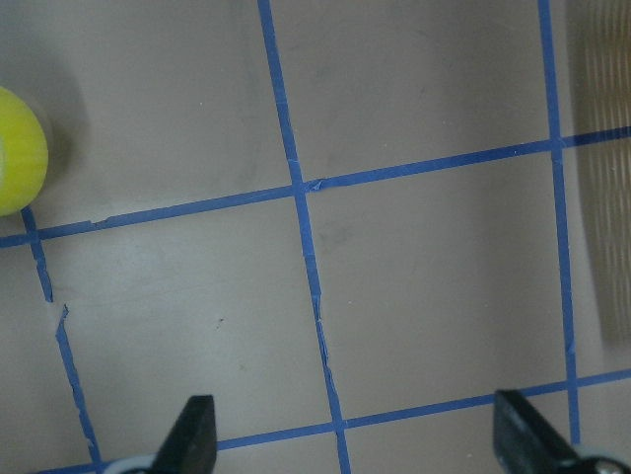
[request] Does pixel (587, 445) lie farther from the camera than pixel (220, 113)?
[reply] yes
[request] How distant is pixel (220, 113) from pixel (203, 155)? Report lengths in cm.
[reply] approx. 4.0 cm
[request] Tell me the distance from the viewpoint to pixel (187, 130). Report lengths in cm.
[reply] approx. 40.4 cm
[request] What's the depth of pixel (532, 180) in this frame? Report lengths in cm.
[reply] approx. 42.3 cm
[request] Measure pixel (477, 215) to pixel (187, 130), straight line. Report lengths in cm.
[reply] approx. 27.4 cm
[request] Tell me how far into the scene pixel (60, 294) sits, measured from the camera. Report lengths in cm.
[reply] approx. 42.7 cm
